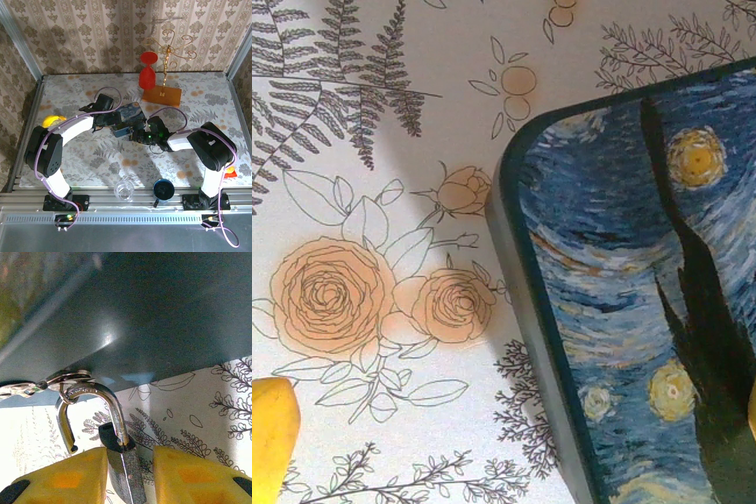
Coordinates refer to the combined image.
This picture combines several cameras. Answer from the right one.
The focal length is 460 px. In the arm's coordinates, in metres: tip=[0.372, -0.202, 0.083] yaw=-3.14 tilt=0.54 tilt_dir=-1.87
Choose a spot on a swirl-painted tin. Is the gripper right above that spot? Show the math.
Swirl-painted tin: at (698, 241)
Going straight down, the gripper lands at: (488, 340)
Offset right in the picture ≈ 0.035 m
Offset up in the picture ≈ 0.032 m
Picture right, in the arm's axes = (cos(yaw), sin(yaw)) = (cos(-3.14), sin(-3.14)) = (-1.000, -0.002)
Picture up, in the arm's axes = (-sin(yaw), cos(yaw)) = (0.002, -1.000)
Move = offset right × picture right + offset up × picture up = 0.035 × (-1.000, -0.002) + 0.032 × (0.002, -1.000) = (-0.035, -0.032) m
Goal = tip + move = (0.372, -0.202) + (-0.035, -0.032) = (0.337, -0.234) m
Length of the move = √((-0.035)² + (-0.032)²) = 0.047 m
Lined up (within 0.02 m)? 0.047 ≥ 0.02, so no
